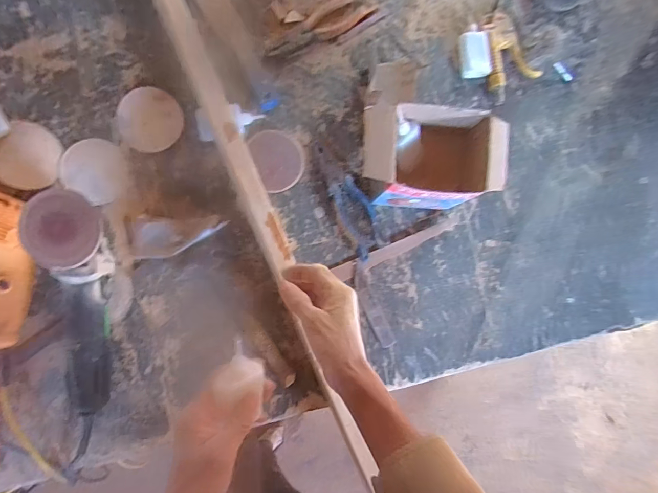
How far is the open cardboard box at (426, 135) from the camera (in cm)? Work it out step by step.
Endpoints: (404, 60), (404, 208)
Actual span ≈ 21.3 cm
Span in the image = 208 - 60 = 148 px
Focal length ≈ 380 px
Depth = focal length · actual span / span in the image = 380 · 21.3 / 148 = 54.7 cm
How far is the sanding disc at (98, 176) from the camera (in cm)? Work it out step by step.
Endpoints: (58, 172), (129, 172)
Actual span ≈ 10.4 cm
Span in the image = 129 - 58 = 71 px
Depth = focal length · actual span / span in the image = 380 · 10.4 / 71 = 55.7 cm
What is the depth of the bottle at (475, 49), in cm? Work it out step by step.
Endpoints: (472, 24), (477, 79)
Actual span ≈ 8.8 cm
Span in the image = √((477 - 472)² + (79 - 24)²) = 55 px
Depth = focal length · actual span / span in the image = 380 · 8.8 / 55 = 60.8 cm
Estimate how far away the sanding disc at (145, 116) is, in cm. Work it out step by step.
Endpoints: (115, 119), (184, 119)
Actual span ≈ 10.5 cm
Span in the image = 184 - 115 = 69 px
Depth = focal length · actual span / span in the image = 380 · 10.5 / 69 = 57.8 cm
